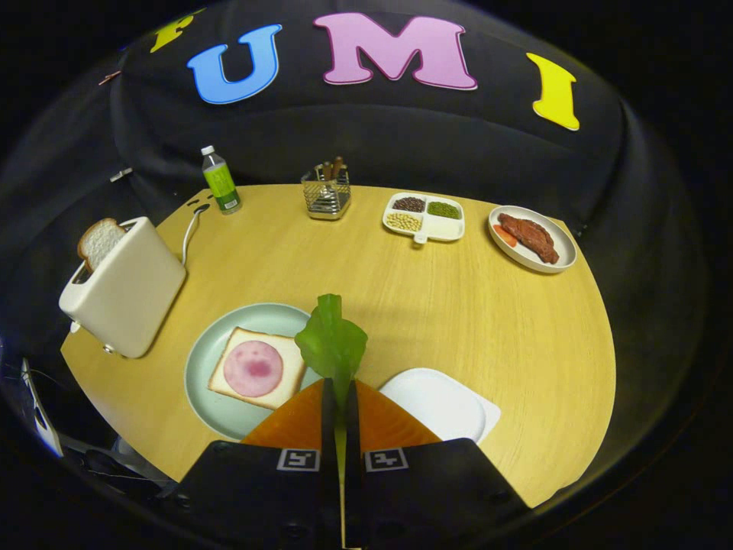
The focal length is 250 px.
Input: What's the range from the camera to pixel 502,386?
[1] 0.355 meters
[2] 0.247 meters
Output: 2
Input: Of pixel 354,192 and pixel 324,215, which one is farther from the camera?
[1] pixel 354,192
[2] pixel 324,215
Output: 1
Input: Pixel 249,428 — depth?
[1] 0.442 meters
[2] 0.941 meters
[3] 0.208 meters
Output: 3
